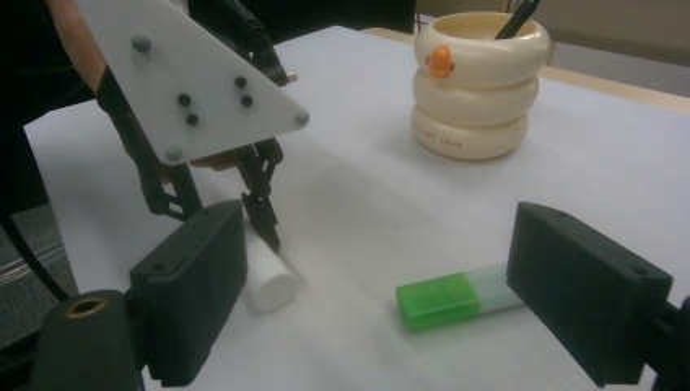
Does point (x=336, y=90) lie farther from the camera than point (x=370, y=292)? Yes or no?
Yes.
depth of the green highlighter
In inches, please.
7.4
